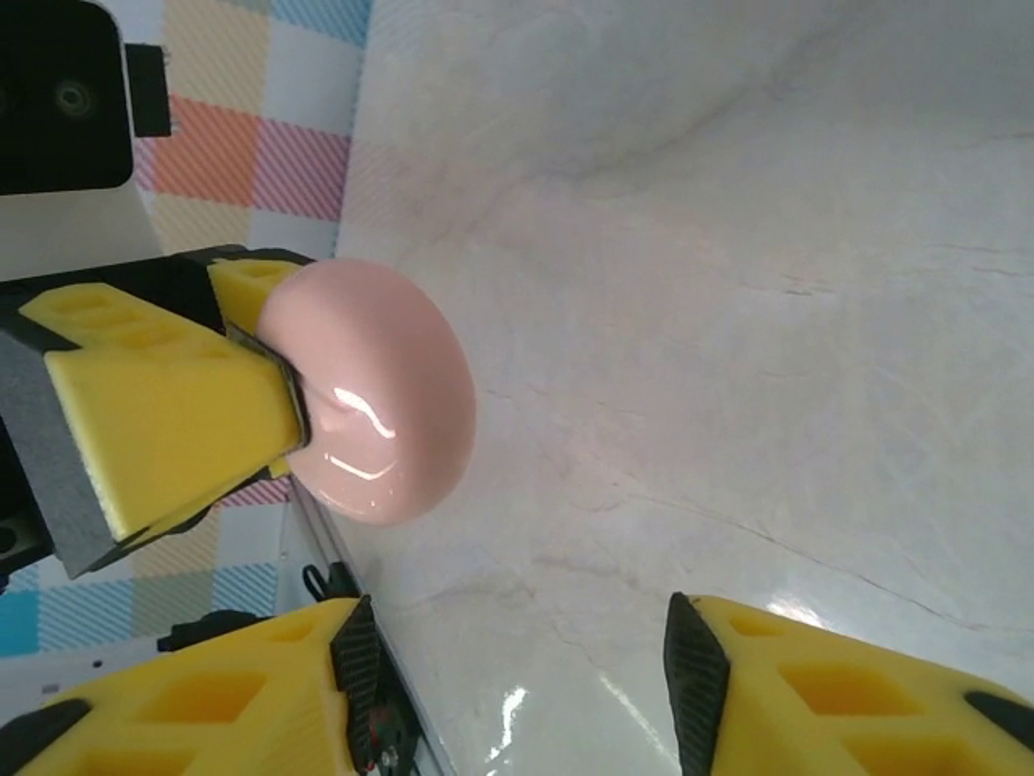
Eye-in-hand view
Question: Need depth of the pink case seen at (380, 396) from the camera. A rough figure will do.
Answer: 0.10 m

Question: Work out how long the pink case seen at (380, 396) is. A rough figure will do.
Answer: 0.05 m

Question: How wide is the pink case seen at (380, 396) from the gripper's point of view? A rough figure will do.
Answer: 0.03 m

